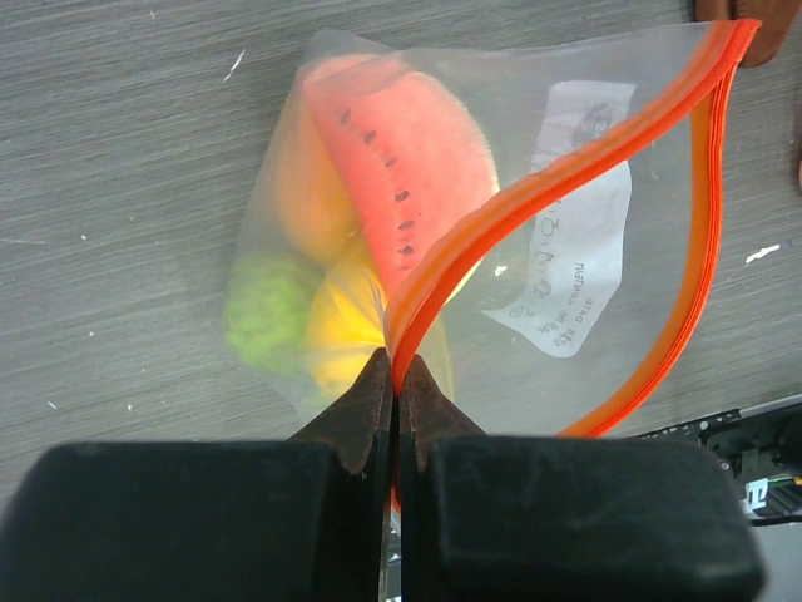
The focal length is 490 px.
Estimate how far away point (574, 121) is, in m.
0.352
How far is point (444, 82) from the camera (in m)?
0.342
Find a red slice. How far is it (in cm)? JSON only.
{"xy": [407, 149], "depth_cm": 32.7}
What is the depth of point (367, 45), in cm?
33.1
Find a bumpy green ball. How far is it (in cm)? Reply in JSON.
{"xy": [271, 291], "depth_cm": 37.0}
